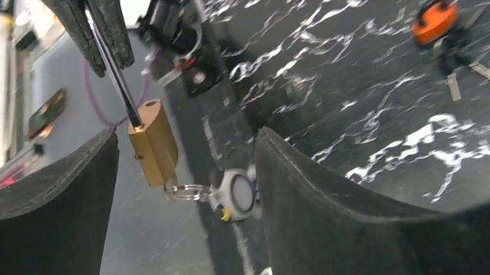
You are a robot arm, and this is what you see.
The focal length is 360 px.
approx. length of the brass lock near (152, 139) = 0.032 meters
